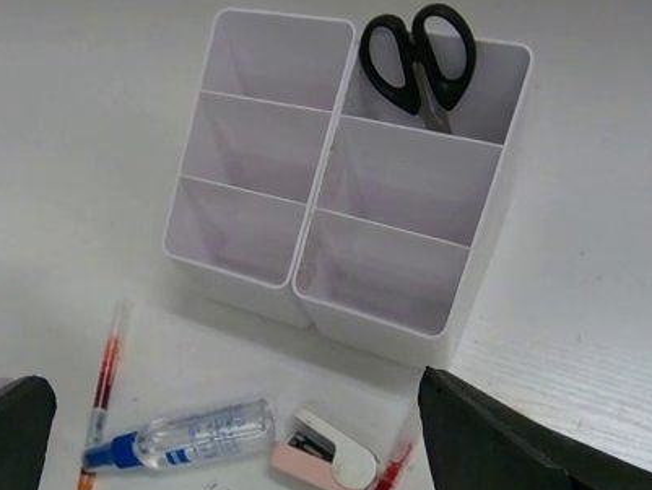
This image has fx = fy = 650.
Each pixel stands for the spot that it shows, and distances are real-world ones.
Let me check the distance from point 646,321 to point 617,432. Tell me briefly. The distance of point 646,321 from point 617,432 is about 71 mm.
What depth would a depth sensor at the camera report for point 617,432? Tell me briefly. Point 617,432 appears at a camera distance of 376 mm.
What is the depth value of point 33,166? Tell me briefly. Point 33,166 has a depth from the camera of 566 mm.
Along the viewing direction, how far away is point 186,474? Tell me briefly. The camera sees point 186,474 at a depth of 406 mm.
Give me the range from the camera to point 228,406. Tell me briefly. In camera coordinates, point 228,406 has a depth of 425 mm.
What's the camera depth reading for point 600,30? Tell me briefly. The camera depth at point 600,30 is 514 mm.
How far from the camera would you say point 166,479 is? Use a full sentence. In this image, the depth of point 166,479 is roughly 407 mm.
Guess how far point 646,321 is from the lens. Tell me briefly. The camera is separated from point 646,321 by 403 mm.
